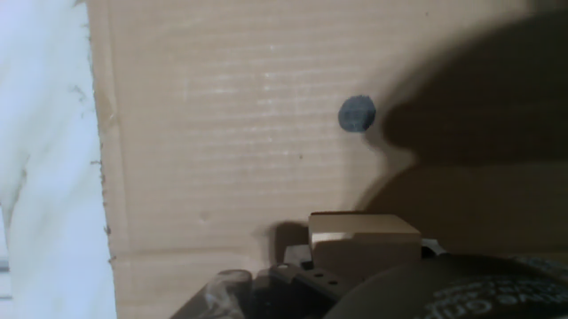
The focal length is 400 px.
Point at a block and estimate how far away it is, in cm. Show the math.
Position in the image: (363, 239)
Edge pixels: (310, 246), (421, 246)
Size in the image = 421 - 310 = 111 px
Real size: about 4.5 cm
Distance from the camera = focal length * real size / size in the image = 400 * 4.5 / 111 = 16.2 cm
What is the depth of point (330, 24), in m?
0.233
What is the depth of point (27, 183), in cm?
25.6
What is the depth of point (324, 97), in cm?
23.7
